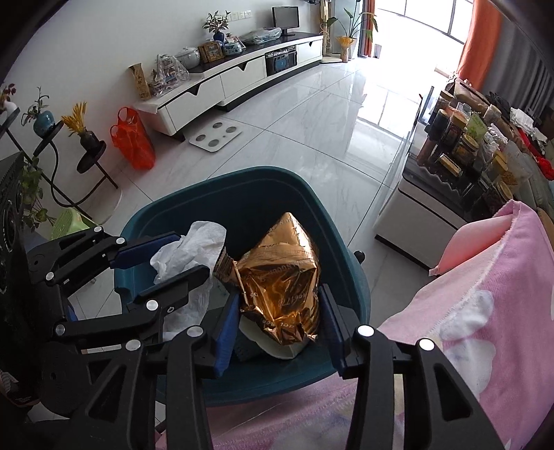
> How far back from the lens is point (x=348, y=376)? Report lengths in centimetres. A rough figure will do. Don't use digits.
six centimetres
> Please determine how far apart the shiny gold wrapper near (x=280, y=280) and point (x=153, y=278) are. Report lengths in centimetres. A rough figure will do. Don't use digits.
fifteen centimetres
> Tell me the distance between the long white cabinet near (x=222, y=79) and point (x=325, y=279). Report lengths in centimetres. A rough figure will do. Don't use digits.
one hundred fifty-eight centimetres
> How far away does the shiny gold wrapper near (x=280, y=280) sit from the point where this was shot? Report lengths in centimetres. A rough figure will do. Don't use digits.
eleven centimetres
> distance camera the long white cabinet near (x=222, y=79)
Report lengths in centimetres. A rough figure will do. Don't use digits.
one hundred fifteen centimetres
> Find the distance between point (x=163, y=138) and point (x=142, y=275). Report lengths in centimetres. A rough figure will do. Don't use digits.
one hundred fifty-nine centimetres
